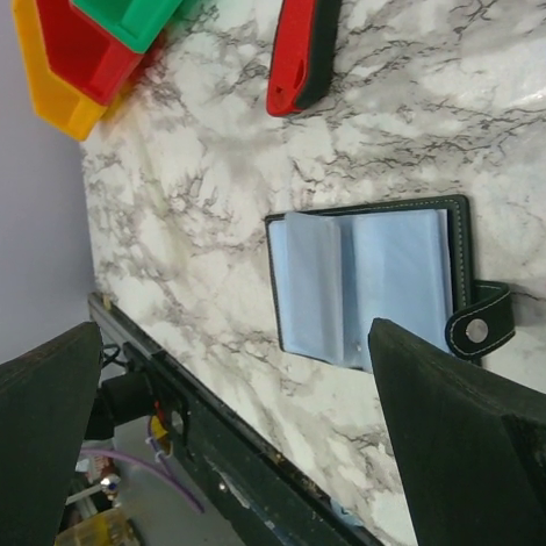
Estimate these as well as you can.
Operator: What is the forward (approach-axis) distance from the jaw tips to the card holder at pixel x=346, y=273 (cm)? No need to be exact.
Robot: 9 centimetres.
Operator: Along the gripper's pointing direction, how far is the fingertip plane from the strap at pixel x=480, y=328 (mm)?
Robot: 23 millimetres.
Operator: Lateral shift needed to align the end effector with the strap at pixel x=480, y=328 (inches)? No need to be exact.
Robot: 4 inches to the right.
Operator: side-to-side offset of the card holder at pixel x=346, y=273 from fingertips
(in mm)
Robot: 63 millimetres to the right.
